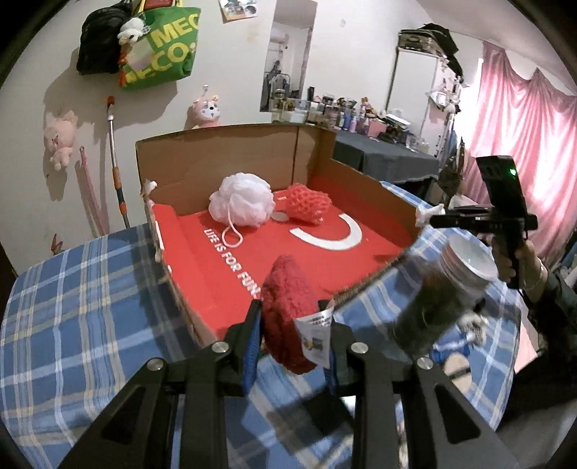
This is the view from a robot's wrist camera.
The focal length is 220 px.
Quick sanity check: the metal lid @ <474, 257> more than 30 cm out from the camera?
no
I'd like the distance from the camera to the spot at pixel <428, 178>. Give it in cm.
about 150.6 cm
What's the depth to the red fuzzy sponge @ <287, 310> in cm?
about 9.6 cm
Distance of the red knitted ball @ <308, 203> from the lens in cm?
about 33.1 cm
